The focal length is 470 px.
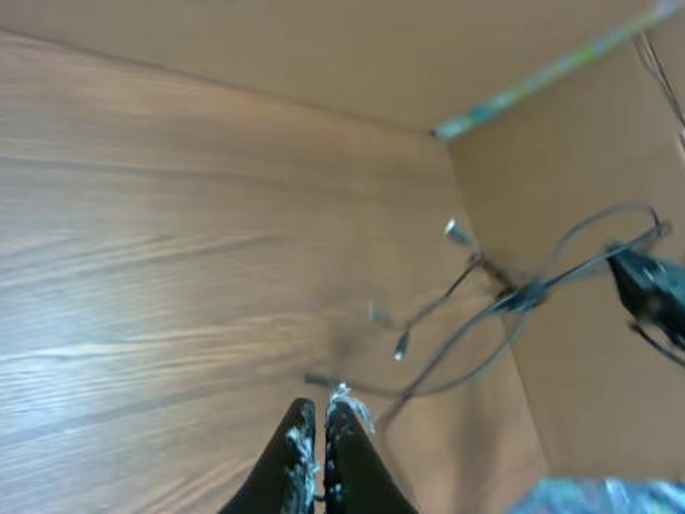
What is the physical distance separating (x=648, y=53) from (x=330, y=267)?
72.1cm

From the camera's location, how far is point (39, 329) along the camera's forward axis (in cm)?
45.4

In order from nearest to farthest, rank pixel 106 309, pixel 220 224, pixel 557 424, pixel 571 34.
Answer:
pixel 106 309 → pixel 220 224 → pixel 571 34 → pixel 557 424

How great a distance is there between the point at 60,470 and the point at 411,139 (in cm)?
90.7

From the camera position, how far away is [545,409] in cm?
103.4

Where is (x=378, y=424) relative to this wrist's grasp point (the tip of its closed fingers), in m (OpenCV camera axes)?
(0.061, 0.229, 0.632)

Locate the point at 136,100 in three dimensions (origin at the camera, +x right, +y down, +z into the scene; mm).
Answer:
(-278, -211, 613)

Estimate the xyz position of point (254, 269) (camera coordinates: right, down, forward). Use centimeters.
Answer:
(-12.5, 1.7, 65.9)

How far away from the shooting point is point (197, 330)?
57.0cm

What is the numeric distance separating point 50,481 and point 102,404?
0.080m

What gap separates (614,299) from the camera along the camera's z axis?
93.4 cm

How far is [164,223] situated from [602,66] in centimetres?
88.6

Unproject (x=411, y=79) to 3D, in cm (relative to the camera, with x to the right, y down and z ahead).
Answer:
(12.9, -33.2, 86.9)

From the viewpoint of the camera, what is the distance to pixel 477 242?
1128mm

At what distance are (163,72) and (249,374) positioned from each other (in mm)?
445

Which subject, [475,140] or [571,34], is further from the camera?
[475,140]

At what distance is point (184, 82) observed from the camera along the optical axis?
2.223 feet

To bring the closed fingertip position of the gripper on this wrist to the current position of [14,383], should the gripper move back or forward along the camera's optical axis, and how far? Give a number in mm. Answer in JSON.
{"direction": "forward", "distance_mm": 332}

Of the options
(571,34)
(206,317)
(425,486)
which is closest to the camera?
(206,317)

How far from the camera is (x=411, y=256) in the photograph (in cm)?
92.8

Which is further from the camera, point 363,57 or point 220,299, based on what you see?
point 363,57

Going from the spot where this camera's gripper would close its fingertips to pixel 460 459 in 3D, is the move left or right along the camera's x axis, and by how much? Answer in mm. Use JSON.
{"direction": "right", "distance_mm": 214}

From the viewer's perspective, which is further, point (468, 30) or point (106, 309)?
point (468, 30)

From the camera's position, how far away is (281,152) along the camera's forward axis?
0.770 meters

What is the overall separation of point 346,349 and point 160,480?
32.8 cm

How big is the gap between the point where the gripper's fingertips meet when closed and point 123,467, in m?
0.472

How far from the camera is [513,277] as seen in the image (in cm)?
107.6
